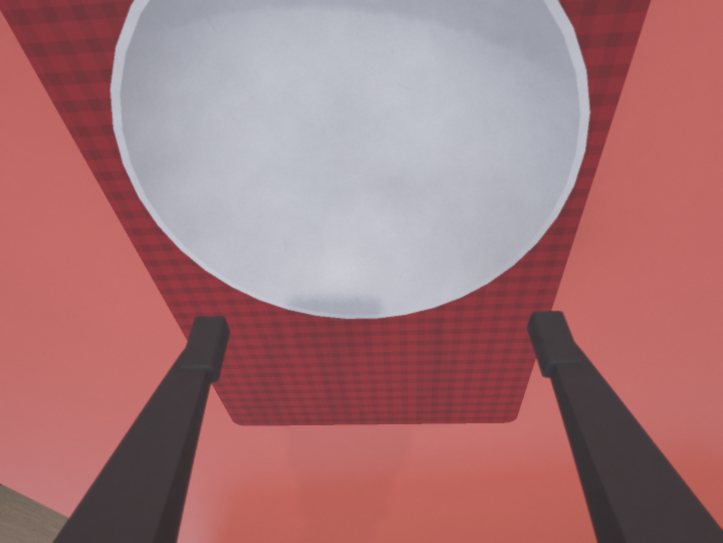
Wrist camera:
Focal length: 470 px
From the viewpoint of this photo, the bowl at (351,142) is 20.9cm away.
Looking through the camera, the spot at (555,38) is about 14.5cm away.
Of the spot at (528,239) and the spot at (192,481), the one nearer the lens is the spot at (528,239).
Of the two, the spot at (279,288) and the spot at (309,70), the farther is the spot at (279,288).
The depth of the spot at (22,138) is 21.9cm.
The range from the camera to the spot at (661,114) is 20.2cm.
